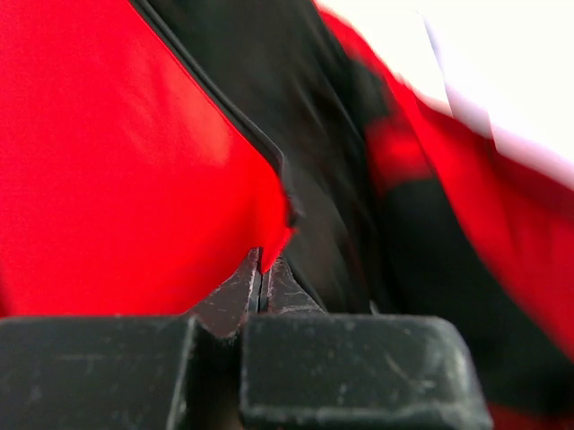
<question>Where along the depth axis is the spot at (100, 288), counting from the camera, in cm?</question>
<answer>Looks like 18.3 cm.</answer>
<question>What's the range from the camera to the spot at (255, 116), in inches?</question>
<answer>Depth: 12.9 in.</answer>
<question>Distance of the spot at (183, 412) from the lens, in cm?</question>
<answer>It's 3.9 cm away.</answer>
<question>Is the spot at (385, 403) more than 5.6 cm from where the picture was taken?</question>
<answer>Nope.</answer>
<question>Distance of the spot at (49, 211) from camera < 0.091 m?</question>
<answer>Nope.</answer>
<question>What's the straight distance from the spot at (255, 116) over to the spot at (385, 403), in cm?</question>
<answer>That's roughly 31.9 cm.</answer>
